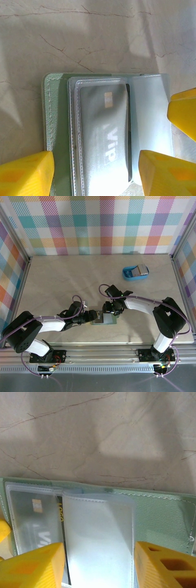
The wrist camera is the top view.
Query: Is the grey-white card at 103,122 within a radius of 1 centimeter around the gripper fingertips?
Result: no
